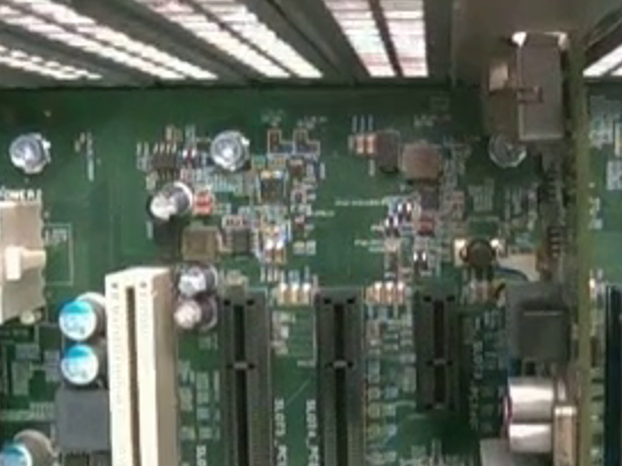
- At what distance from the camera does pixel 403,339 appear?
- 192mm.
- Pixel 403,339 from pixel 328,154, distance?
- 42mm.
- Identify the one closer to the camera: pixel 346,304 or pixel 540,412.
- Pixel 540,412.
